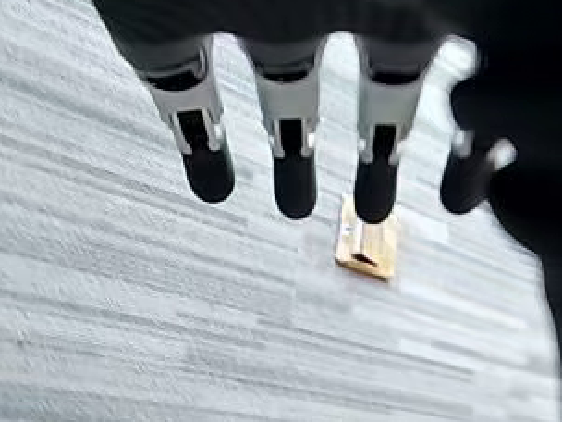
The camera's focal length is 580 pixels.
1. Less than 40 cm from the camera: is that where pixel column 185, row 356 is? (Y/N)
N
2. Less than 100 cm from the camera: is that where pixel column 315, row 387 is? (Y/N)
Y
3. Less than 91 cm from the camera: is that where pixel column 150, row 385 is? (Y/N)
Y
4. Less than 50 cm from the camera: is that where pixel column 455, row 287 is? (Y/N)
N
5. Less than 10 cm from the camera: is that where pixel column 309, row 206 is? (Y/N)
N
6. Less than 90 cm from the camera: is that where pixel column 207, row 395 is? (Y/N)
Y
